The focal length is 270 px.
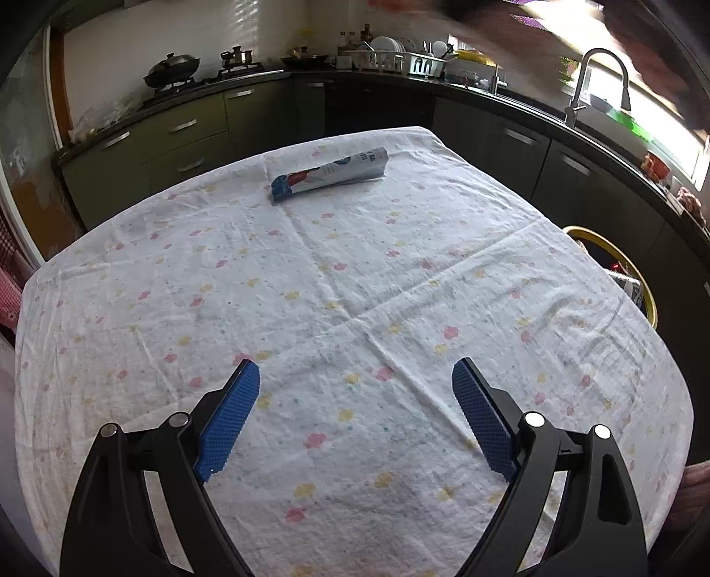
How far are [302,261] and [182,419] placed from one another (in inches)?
5.44

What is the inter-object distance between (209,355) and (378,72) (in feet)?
4.348

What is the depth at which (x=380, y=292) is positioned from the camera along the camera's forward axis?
17.3 cm

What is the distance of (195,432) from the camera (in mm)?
65

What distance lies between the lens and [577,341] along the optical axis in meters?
0.148

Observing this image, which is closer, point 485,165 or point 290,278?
point 290,278

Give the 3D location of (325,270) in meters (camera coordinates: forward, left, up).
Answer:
(0.184, 0.018, 0.015)

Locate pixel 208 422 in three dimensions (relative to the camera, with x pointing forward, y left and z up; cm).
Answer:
(6.9, 4.5, -4.1)

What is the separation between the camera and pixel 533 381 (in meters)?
0.130

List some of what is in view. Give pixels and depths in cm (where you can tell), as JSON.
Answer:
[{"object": "flowered white cloth", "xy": [337, 284], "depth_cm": 17.6}, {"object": "wok", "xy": [171, 71]}, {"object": "dish rack", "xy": [399, 60], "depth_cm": 88.5}, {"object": "sink tap", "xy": [579, 86]}]

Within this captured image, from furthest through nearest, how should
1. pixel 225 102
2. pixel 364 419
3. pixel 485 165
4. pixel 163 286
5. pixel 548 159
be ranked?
1. pixel 225 102
2. pixel 485 165
3. pixel 548 159
4. pixel 163 286
5. pixel 364 419

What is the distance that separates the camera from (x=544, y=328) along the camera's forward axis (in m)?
0.156

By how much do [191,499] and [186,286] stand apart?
16.4 centimetres

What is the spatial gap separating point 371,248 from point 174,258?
16.1 cm

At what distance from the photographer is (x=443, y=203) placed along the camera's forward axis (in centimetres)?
25.3

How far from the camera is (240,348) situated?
14.2 centimetres

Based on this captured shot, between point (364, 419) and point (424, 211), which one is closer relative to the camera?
point (364, 419)

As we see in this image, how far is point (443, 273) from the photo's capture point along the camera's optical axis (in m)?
0.187
